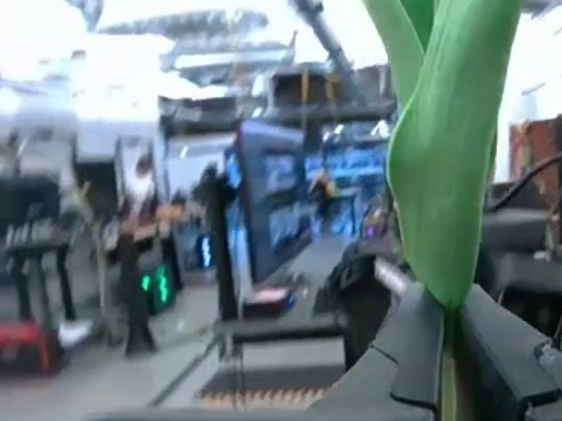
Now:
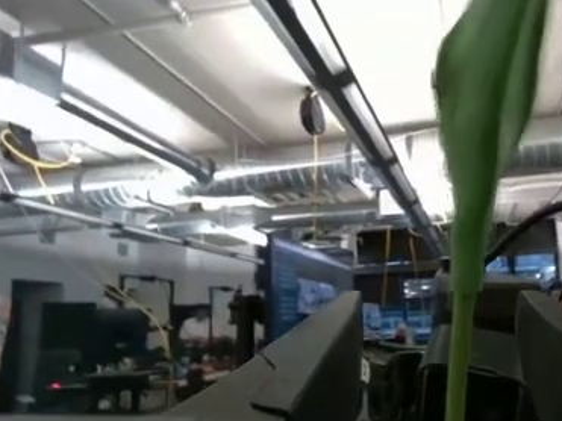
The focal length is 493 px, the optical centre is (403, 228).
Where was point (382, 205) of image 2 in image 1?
[298, 47]
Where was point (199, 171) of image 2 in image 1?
[83, 10]
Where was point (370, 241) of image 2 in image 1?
[285, 84]
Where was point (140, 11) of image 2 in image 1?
out of view
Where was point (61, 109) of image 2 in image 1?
out of view
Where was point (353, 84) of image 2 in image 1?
out of view
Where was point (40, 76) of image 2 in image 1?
out of view
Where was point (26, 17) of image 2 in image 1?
out of view
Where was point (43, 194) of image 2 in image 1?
out of view
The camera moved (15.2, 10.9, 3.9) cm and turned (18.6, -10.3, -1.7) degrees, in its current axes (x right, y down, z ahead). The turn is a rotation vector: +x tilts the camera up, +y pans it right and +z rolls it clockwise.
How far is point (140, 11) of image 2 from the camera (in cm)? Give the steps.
Match in image 1: out of view, so can't triangulate
Depth by eye ≈ 281.1 cm
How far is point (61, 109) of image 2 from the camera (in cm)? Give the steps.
Match in image 1: out of view, so can't triangulate
Depth by eye ≈ 338.4 cm
